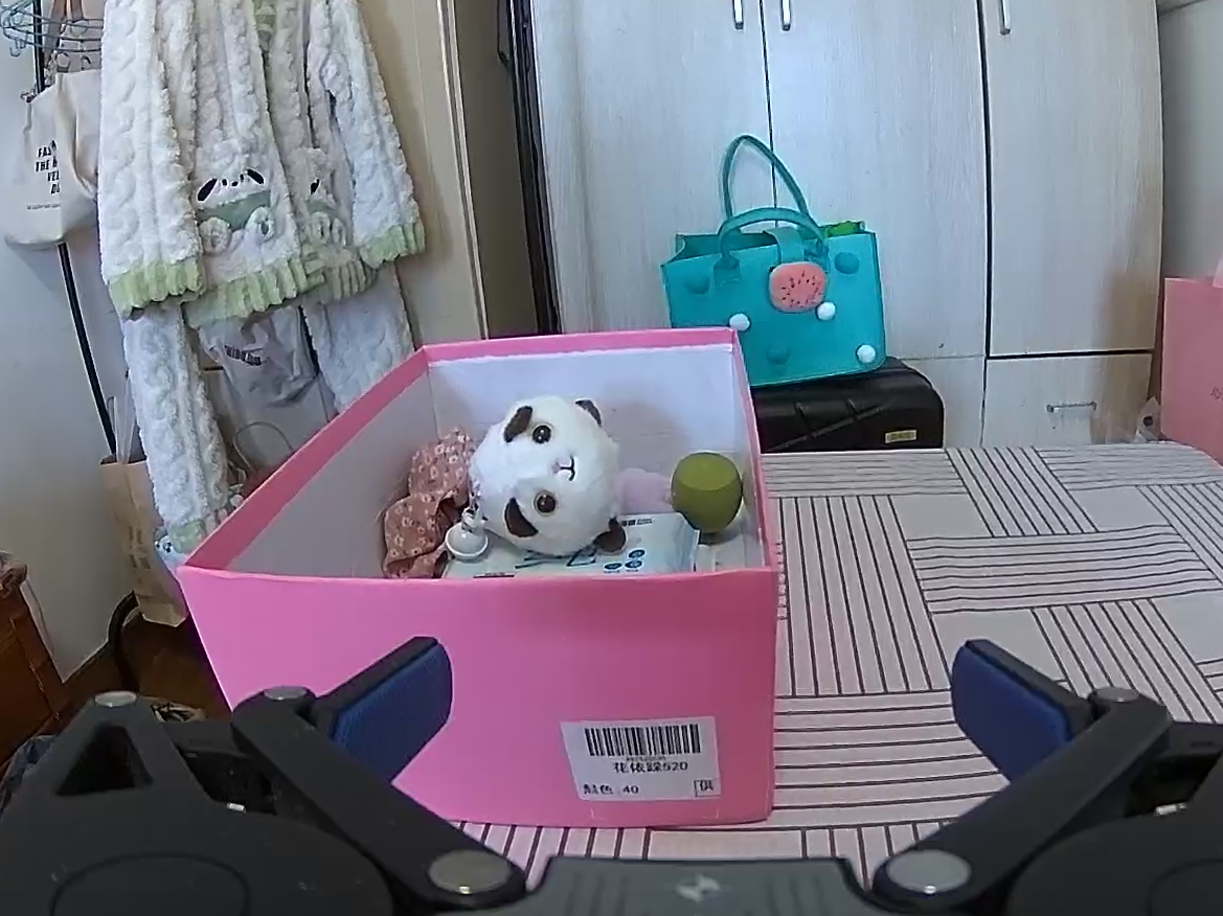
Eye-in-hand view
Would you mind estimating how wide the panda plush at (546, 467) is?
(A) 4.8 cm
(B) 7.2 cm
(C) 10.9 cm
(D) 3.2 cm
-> (B)
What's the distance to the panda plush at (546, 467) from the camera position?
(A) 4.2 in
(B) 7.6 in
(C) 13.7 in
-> (C)
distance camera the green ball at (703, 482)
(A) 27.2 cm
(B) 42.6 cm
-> (B)
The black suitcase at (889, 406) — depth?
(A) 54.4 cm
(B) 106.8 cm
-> (B)
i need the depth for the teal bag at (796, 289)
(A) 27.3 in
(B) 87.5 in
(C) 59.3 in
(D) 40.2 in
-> (D)
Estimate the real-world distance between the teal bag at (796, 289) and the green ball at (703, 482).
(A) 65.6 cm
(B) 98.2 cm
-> (A)
